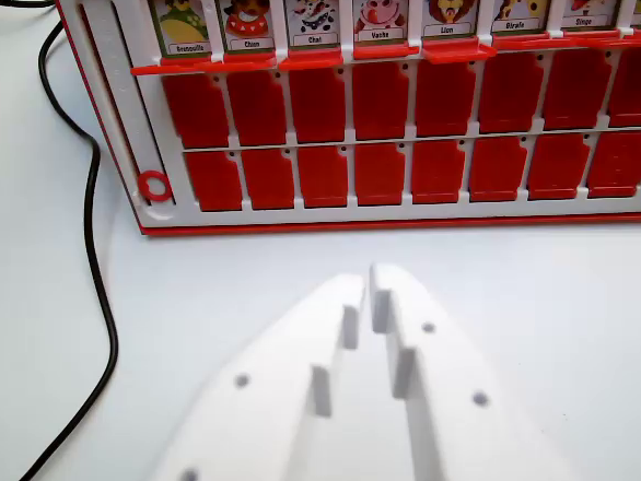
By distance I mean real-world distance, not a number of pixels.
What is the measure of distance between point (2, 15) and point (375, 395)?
1.464 ft

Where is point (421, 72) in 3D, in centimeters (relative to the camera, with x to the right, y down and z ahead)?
(4.9, -8.1, 18.1)

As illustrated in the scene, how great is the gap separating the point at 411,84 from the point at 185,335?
0.187 metres

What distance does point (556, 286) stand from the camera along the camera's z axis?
21.4 centimetres

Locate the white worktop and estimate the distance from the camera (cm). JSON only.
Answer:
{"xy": [544, 303], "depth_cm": 21.2}

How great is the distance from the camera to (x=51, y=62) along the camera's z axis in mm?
304

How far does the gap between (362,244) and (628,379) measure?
155 millimetres

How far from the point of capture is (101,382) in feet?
0.726

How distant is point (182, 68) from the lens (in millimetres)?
179

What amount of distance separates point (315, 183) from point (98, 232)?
0.152 metres

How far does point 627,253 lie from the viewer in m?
0.218

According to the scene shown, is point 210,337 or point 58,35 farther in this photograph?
point 58,35

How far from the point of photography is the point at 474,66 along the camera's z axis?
0.178m

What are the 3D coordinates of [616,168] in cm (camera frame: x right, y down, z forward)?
(15.9, -3.9, 20.1)

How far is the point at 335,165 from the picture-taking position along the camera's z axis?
211 millimetres

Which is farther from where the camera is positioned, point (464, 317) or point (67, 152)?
point (67, 152)

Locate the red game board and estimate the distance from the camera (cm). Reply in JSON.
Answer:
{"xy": [412, 139], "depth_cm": 20.0}

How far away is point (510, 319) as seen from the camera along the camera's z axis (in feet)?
0.690
